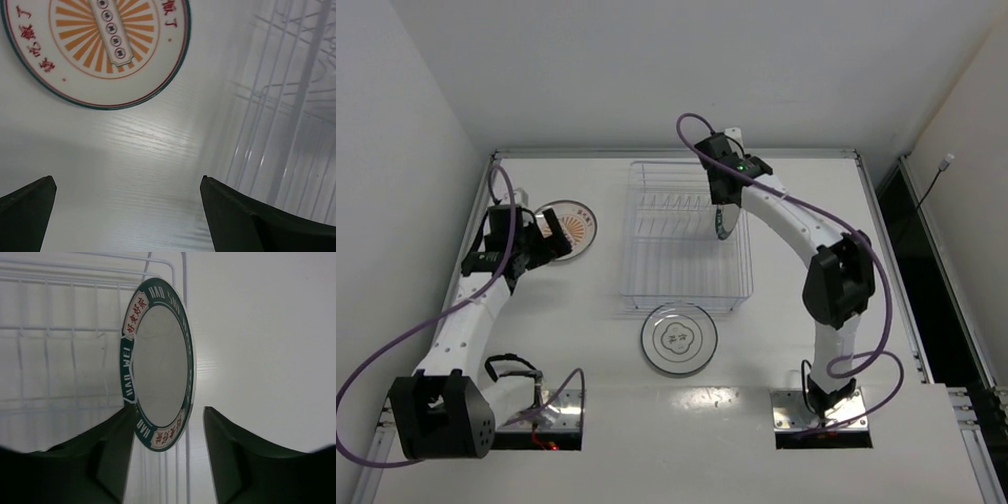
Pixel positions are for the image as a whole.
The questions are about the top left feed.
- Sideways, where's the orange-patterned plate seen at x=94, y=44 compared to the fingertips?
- left 4.0 cm
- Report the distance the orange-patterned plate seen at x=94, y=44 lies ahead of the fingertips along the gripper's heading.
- 18.3 cm
